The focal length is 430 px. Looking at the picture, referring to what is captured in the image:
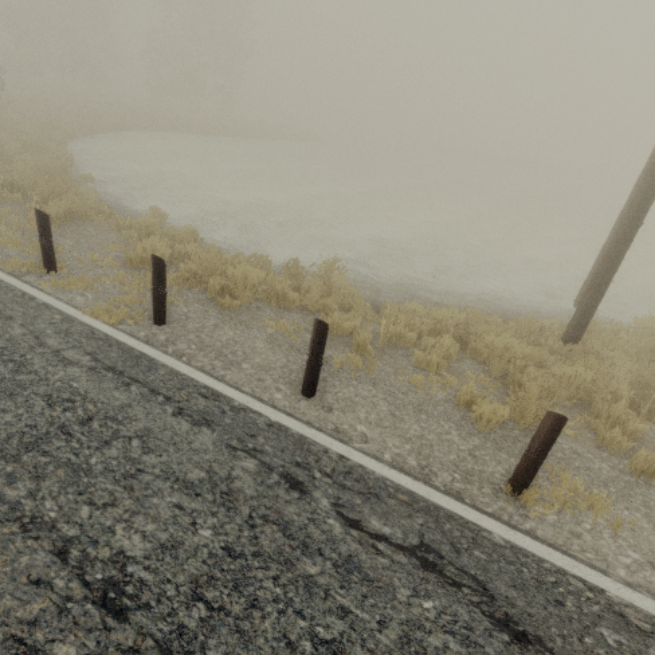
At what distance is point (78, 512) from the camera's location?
119 inches

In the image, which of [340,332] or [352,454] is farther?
[340,332]

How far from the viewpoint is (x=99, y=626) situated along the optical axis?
93.5 inches

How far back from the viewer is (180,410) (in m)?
4.33

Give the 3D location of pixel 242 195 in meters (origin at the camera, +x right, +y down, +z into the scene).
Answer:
(-3.38, -5.13, 17.06)

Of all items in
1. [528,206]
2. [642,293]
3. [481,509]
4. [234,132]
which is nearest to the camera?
[481,509]

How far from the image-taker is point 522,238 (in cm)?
1900

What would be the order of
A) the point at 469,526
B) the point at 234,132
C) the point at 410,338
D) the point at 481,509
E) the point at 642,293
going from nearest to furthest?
the point at 469,526 < the point at 481,509 < the point at 410,338 < the point at 642,293 < the point at 234,132

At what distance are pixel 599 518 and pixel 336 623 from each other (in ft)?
10.2

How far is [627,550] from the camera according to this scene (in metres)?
3.99

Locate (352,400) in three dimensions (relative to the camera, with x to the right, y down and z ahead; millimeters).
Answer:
(303, 931, 5375)

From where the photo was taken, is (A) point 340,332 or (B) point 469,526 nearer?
(B) point 469,526

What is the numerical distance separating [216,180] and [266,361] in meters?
15.4

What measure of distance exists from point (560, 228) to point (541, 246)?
6529 mm

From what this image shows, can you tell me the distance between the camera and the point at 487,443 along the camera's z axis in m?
5.09

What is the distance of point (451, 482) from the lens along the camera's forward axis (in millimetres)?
4368

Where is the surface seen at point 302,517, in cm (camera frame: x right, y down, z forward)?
(-21, 156, 340)

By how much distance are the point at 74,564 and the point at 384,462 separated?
2795mm

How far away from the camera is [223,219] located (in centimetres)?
1315

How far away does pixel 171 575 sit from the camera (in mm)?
2738

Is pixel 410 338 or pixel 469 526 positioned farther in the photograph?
pixel 410 338

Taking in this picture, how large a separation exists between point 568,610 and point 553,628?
0.26 m
